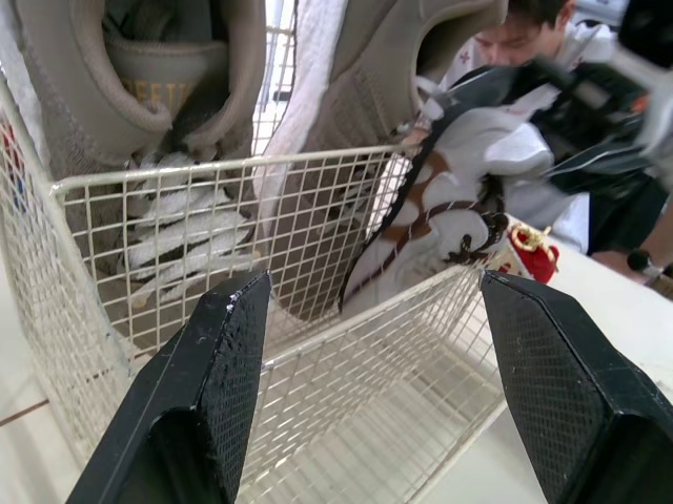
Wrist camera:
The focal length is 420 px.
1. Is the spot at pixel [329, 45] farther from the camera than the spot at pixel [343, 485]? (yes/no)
No.
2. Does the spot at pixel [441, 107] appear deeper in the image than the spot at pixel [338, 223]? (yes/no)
No.
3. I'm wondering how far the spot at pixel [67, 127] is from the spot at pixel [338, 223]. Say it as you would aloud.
Eighteen centimetres.
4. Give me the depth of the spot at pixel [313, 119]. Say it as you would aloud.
Twenty-five centimetres.
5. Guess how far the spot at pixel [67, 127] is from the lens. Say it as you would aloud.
Thirteen centimetres.
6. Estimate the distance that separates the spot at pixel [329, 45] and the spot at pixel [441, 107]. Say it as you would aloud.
Seven centimetres.
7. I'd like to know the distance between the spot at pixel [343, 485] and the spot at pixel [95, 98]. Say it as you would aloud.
Twenty-six centimetres.
